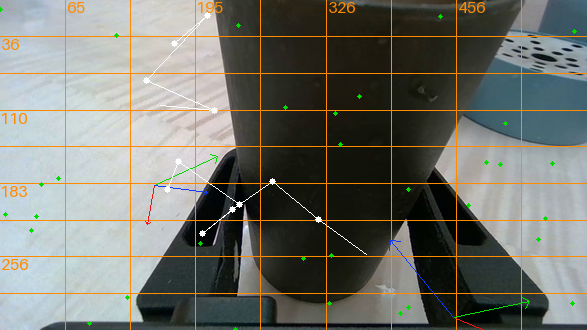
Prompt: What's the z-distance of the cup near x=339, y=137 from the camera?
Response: Around 5.7 cm.

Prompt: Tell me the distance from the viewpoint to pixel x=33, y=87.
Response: Roughly 30.0 cm from the viewpoint.

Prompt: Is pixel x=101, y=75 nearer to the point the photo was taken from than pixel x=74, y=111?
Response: No

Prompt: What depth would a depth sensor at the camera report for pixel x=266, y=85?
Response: Roughly 5.6 cm.

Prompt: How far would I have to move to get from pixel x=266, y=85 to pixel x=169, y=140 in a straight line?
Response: I get 20.1 cm.

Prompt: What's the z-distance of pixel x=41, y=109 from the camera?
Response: Somewhere near 26.6 cm.

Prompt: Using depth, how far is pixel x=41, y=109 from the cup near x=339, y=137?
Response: Just about 31.7 cm.

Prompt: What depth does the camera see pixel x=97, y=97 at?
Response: The camera is 28.5 cm from pixel x=97, y=97.

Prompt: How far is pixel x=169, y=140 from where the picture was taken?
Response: Depth: 23.4 cm.

